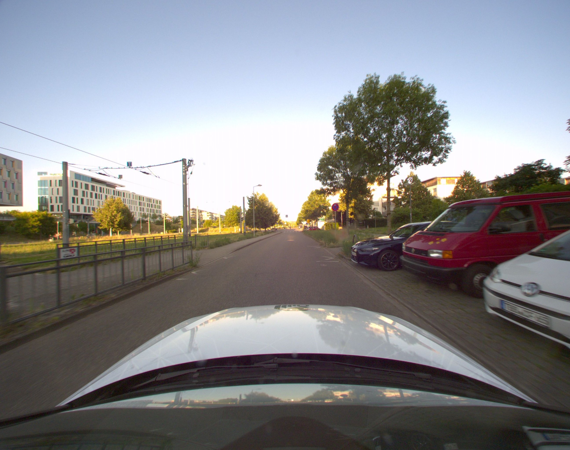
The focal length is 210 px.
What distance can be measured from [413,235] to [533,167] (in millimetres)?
16432

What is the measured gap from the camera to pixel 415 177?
1704 inches

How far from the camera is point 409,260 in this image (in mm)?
5047

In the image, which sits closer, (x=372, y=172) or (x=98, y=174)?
(x=372, y=172)

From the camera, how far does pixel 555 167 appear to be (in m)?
14.2

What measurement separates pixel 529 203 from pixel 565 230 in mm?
1316

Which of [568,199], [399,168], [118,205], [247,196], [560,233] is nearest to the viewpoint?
[560,233]

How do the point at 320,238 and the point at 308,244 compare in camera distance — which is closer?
the point at 308,244

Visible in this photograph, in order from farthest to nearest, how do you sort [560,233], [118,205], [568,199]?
[118,205] → [568,199] → [560,233]

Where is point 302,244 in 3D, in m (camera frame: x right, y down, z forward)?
(1.11, 1.66, 17.59)

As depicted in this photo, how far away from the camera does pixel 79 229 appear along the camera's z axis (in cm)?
5977

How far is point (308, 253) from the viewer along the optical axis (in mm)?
11935

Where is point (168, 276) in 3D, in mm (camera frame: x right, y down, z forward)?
(-3736, 1612, 6646)

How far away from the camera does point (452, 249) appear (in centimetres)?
415

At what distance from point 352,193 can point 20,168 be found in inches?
4608

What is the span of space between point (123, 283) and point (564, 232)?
27.9ft

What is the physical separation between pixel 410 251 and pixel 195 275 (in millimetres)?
6382

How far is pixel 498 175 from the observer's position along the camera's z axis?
15.9 meters

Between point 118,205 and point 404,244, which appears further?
point 118,205

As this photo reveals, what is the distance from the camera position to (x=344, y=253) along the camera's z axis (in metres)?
10.0

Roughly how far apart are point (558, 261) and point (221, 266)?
336 inches

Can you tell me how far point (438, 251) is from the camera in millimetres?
4416

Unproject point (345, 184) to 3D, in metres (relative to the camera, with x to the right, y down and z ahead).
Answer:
(4.96, -3.42, 18.86)
